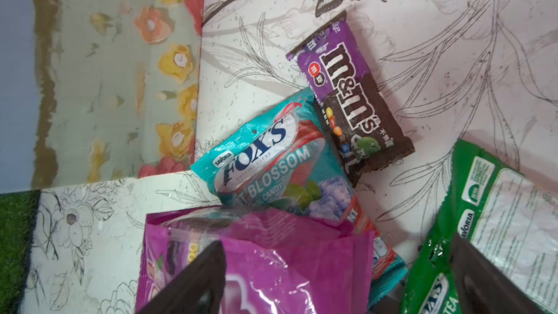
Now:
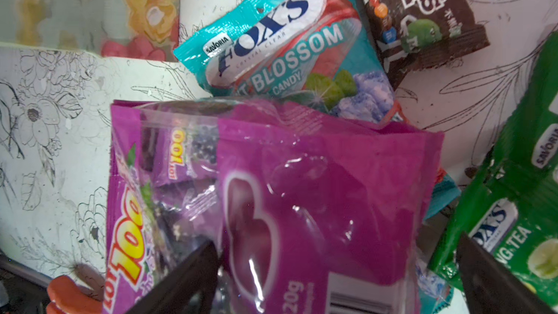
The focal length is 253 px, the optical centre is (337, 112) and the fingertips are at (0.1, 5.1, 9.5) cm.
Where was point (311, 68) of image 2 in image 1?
[288, 179]
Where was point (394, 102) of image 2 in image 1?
[351, 199]
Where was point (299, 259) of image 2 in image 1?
out of view
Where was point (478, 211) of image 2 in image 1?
[427, 285]
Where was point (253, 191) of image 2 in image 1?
[241, 288]
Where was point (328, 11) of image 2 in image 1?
[299, 136]
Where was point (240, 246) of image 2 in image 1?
out of view
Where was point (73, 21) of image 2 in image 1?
[122, 158]
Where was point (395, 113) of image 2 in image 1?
[351, 209]
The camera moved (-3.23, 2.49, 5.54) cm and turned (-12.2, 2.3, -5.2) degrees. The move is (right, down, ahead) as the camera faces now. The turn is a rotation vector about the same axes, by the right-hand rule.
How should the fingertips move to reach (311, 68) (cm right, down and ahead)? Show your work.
Same point in image 1: (288, 179)
Lens distortion: small, but non-square pixels can throw off triangulation
Depth ≈ 13.9 cm
Right of the camera = (x - centre x) · depth / focal length = (311 - 337) · 13.9 / 253 = -1.4 cm
Down from the camera = (y - centre y) · depth / focal length = (68 - 112) · 13.9 / 253 = -2.4 cm
Offset = (right, down, depth) - fingertips = (-1.4, -2.4, 13.9) - (0.1, 5.1, 9.5) = (-1.5, -7.5, 4.4) cm
Is that point where the fingertips would close? no
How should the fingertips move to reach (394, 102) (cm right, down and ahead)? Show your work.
Same point in image 1: (351, 199)
Lens distortion: small
Without the rotation = (351, 199) rotated by (12.2, -2.3, 5.2) degrees = (335, 142)
Disparity in x = 335 - 394 = -59 px
Pixels from centre = 335 - 337 = -2 px
Depth = (focal length · move right - pixels from centre · move ahead) / disparity = (253 · (-3.23) - (-2) · 5.54) / (-59) = (-817.19 - (-11.08)) / (-59) = -806.11 / (-59) = 13.7 cm
Right of the camera = (x - centre x) · depth / focal length = (394 - 337) · 13.7 / 253 = 3.1 cm
Down from the camera = (y - centre y) · depth / focal length = (102 - 112) · 13.7 / 253 = -0.5 cm
Offset = (right, down, depth) - fingertips = (3.1, -0.5, 13.7) - (0.1, 5.1, 9.5) = (3.0, -5.6, 4.2) cm
Is that point where the fingertips would close? no
